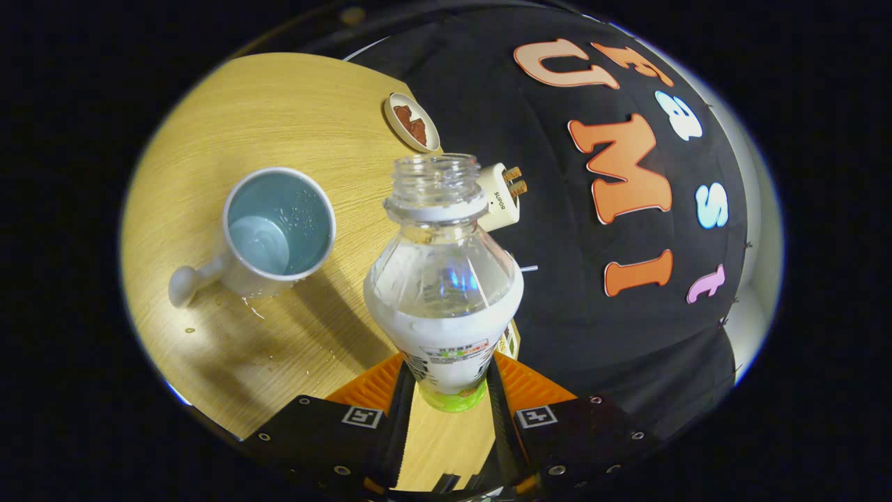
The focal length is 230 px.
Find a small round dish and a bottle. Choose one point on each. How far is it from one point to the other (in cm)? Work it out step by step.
Small round dish: at (412, 123), depth ~ 47.6 cm
Bottle: at (443, 279), depth ~ 7.3 cm
Difference in the image plane ~ 41.8 cm
Depth difference = 47.6 - 7.3 = 40.3 cm
Straight-line distance = sqrt(difference in the image plane**2 + depth difference**2) = sqrt(41.8**2 + 40.3**2) = 58.1 cm
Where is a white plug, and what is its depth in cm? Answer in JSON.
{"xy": [500, 196], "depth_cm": 36.8}
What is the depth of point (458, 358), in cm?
8.2
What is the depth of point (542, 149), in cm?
52.7
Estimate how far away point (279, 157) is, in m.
0.200
